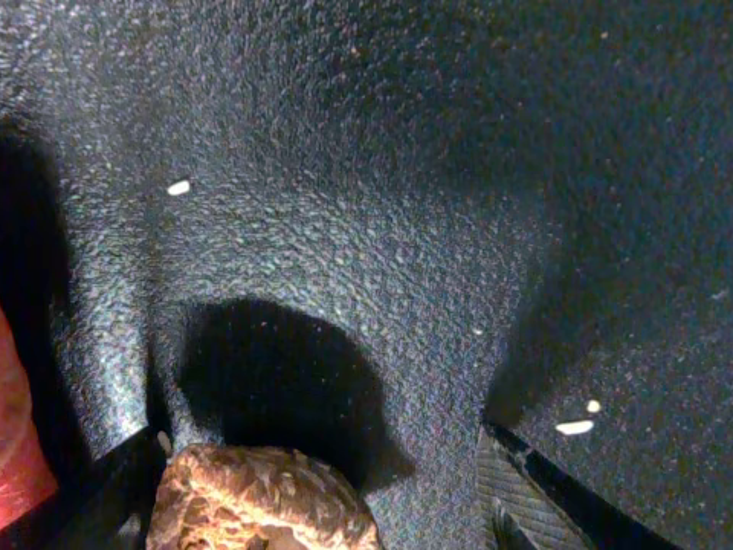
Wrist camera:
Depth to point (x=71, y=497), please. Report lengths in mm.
63mm.

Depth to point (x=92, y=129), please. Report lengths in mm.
67mm.

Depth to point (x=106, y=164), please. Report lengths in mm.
69mm.

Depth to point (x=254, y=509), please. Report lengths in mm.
77mm.

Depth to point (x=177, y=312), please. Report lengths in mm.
83mm.

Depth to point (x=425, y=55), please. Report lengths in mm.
66mm.

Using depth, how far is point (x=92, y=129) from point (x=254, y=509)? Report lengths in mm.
62mm.

